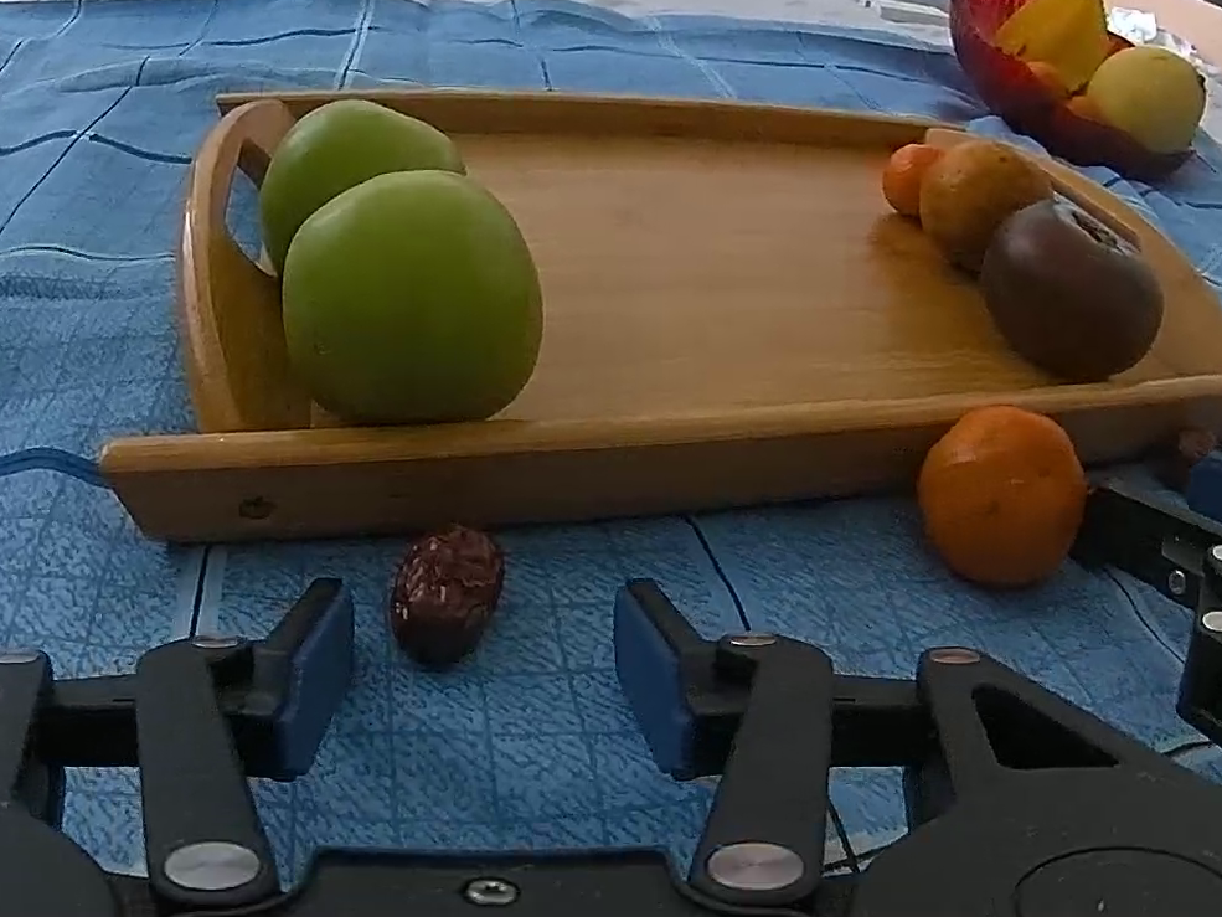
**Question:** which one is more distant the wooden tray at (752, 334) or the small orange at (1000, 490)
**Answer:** That would be the wooden tray.

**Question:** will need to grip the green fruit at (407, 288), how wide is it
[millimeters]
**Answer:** The green fruit at (407, 288): about 54 millimeters.

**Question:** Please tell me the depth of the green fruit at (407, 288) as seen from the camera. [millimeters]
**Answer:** The green fruit at (407, 288) sits about 183 millimeters away.

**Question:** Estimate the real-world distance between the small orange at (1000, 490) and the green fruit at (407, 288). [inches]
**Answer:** Roughly 5.3 inches.

